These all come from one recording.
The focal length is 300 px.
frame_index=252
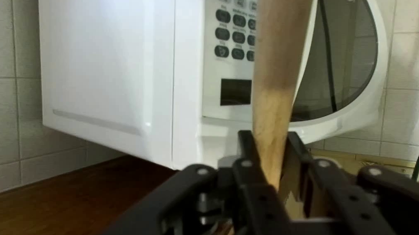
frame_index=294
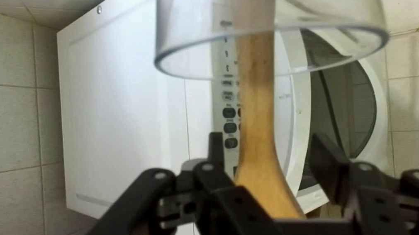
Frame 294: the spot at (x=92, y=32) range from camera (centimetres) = 34.7
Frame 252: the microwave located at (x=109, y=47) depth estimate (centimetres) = 27.0
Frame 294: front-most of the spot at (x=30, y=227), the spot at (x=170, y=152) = spot at (x=170, y=152)
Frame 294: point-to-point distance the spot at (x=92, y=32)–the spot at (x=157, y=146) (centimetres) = 17.0
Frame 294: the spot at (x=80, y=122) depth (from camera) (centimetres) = 37.1
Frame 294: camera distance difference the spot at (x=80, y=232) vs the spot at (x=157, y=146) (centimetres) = 19.4
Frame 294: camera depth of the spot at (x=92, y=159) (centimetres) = 35.2
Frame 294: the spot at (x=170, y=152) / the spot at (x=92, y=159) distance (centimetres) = 14.1
